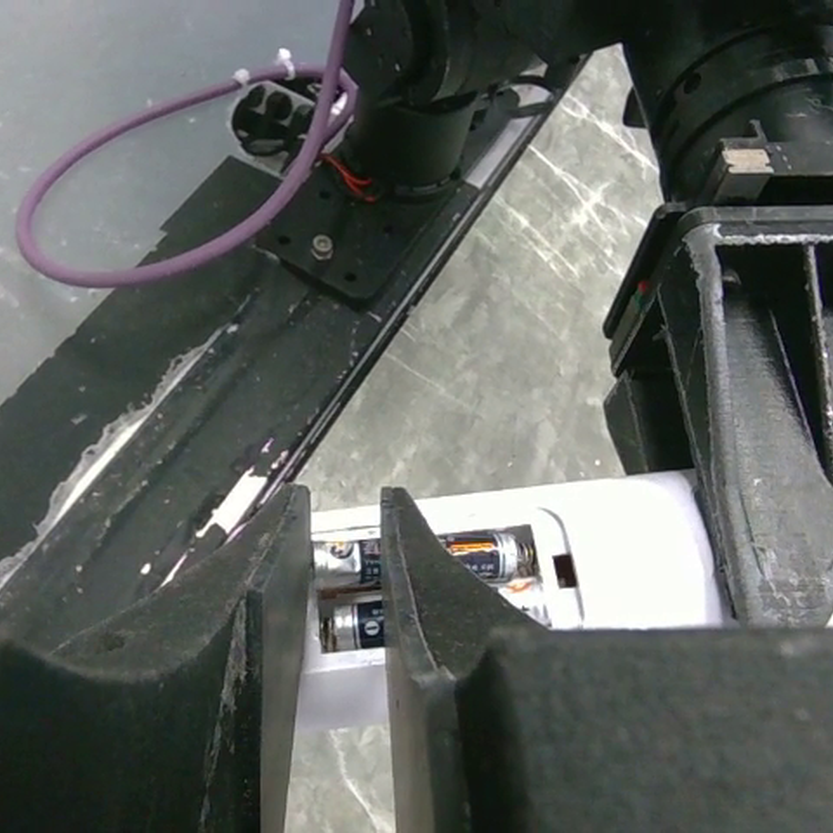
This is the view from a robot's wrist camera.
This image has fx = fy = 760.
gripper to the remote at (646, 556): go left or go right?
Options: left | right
right
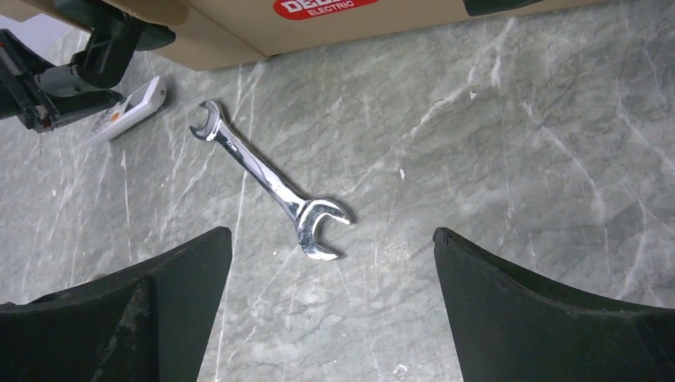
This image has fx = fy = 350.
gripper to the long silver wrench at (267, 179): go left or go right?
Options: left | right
left
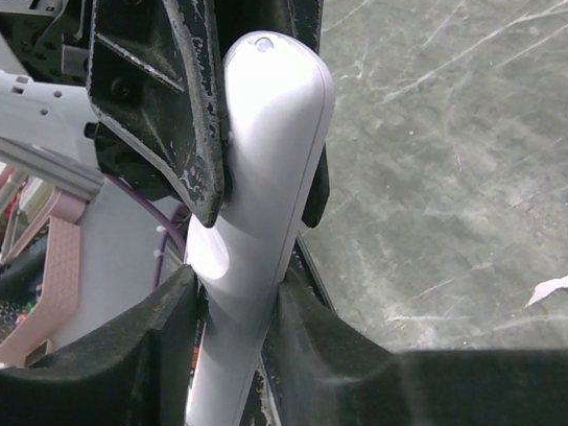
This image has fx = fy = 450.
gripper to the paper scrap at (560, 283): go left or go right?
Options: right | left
right
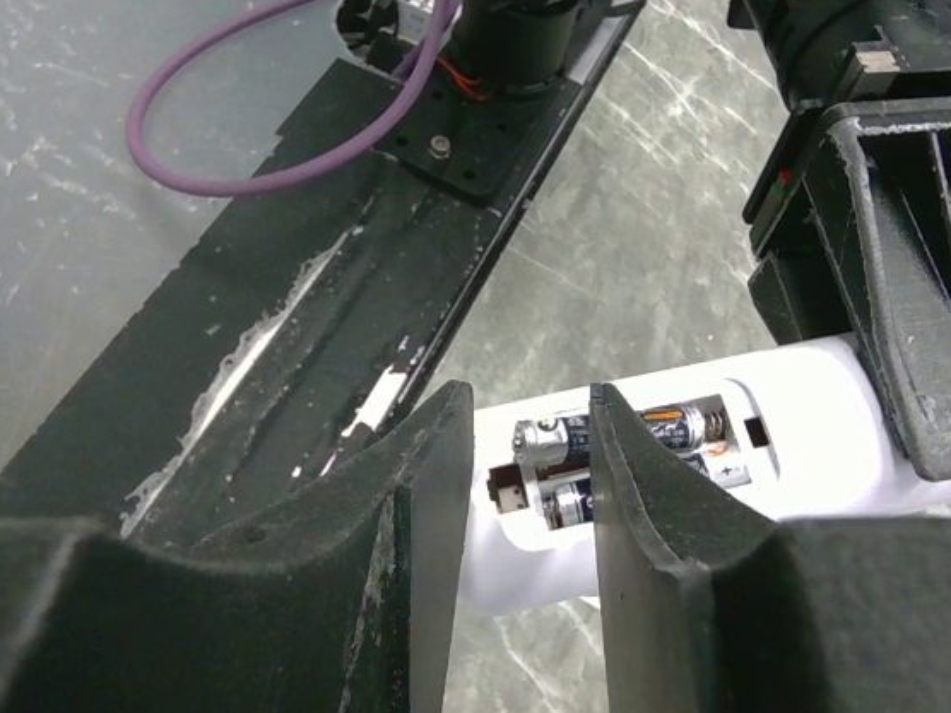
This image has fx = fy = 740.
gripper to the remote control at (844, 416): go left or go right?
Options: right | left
right
